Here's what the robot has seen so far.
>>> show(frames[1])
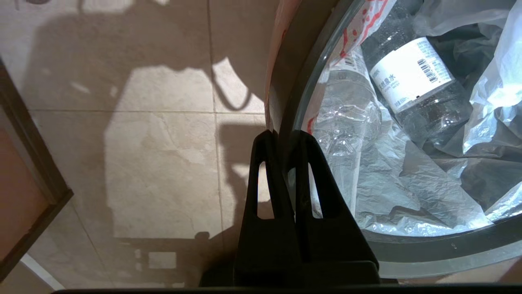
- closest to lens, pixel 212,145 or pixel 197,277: pixel 212,145
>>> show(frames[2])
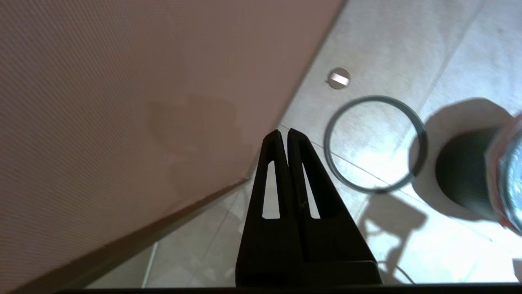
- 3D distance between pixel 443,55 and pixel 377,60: 16.8cm
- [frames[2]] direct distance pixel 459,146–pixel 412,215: 20.5cm
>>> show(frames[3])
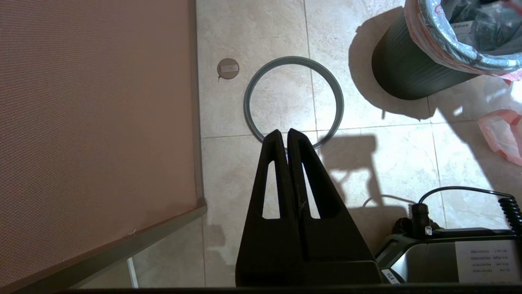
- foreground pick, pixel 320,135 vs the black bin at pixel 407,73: the black bin at pixel 407,73
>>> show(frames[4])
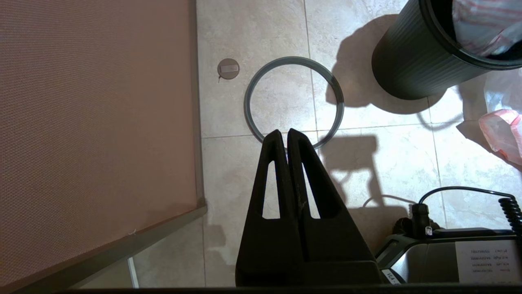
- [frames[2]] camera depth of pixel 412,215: 68.6cm
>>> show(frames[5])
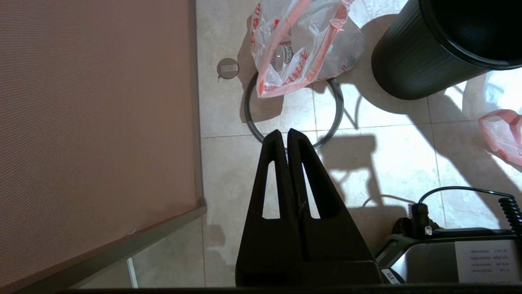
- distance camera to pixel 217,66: 71.4cm
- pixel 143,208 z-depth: 36.7cm
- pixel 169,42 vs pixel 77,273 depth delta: 26.8cm
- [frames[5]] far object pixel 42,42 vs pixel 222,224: pixel 222,224
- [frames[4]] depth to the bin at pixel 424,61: 50.0cm
